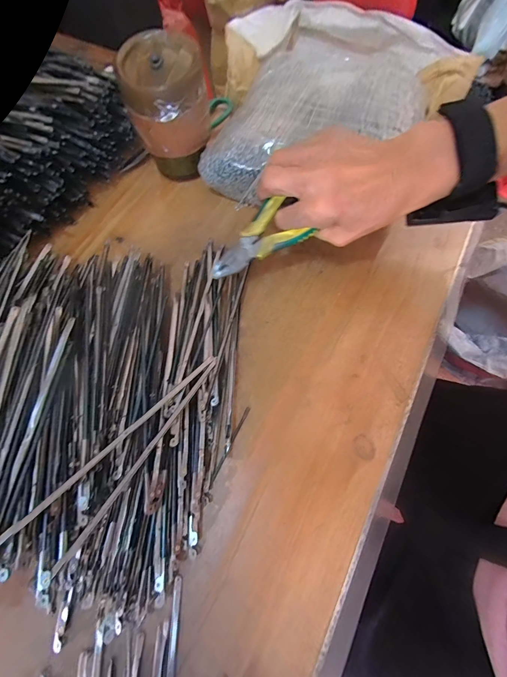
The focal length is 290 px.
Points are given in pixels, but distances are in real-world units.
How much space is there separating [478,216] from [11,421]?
0.410m

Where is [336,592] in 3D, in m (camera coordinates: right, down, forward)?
(0.062, 0.190, 0.214)

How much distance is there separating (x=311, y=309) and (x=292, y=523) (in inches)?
7.61

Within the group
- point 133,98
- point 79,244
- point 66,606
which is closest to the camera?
point 66,606

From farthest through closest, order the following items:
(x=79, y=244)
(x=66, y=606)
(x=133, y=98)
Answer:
(x=79, y=244) > (x=133, y=98) > (x=66, y=606)

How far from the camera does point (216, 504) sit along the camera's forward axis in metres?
0.233

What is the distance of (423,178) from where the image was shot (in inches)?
8.57

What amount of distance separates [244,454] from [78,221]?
32.8 cm

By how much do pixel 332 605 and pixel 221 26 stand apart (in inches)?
69.70

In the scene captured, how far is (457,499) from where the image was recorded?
0.340 meters

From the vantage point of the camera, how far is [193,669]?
19.7 centimetres

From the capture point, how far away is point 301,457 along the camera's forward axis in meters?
0.247

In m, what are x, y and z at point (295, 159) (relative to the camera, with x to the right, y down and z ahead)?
(0.035, -0.147, 0.235)

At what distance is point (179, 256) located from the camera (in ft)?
1.064

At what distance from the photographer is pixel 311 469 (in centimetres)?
24.3

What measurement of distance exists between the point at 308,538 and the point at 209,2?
5.802ft

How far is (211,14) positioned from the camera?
1.172 meters

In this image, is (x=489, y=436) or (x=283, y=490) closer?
(x=283, y=490)

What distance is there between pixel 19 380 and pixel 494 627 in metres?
0.430

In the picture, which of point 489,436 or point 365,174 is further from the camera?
point 489,436

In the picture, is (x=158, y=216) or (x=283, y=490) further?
(x=158, y=216)

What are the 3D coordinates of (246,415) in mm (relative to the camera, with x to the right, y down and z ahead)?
(-7, 70, 257)

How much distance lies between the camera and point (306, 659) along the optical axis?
198 millimetres
